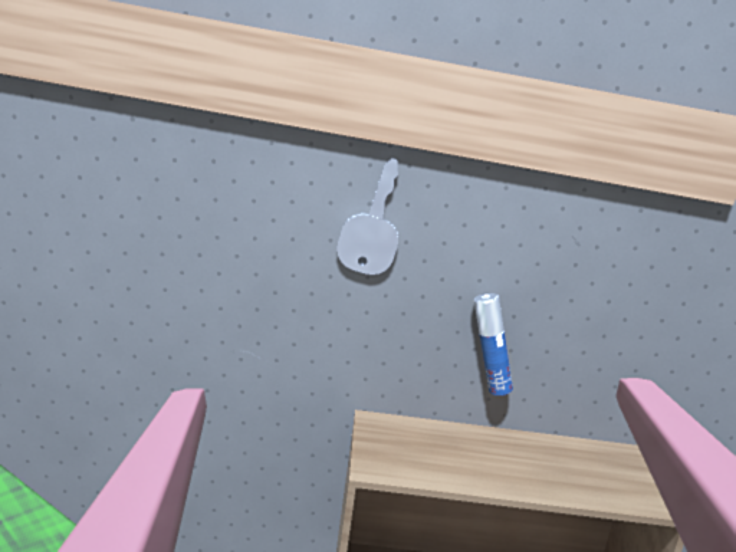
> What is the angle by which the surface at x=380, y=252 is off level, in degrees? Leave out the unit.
0
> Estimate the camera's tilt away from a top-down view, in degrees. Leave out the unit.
17
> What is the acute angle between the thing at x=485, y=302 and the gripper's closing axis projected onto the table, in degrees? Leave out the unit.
79
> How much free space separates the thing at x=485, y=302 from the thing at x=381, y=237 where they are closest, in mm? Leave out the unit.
38
